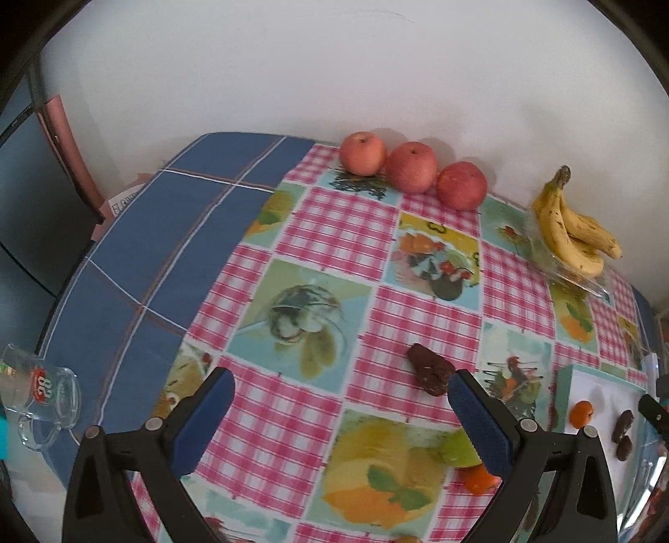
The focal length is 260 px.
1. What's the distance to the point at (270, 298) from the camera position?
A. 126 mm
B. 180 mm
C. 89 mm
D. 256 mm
D
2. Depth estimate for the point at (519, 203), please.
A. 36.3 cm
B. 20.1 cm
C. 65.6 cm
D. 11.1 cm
A
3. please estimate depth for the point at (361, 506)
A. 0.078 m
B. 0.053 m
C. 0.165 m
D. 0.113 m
C
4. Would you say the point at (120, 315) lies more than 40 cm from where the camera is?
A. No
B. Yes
A
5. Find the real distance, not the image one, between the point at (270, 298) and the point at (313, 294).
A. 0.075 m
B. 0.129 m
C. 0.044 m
C
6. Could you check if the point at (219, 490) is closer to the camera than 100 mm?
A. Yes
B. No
B
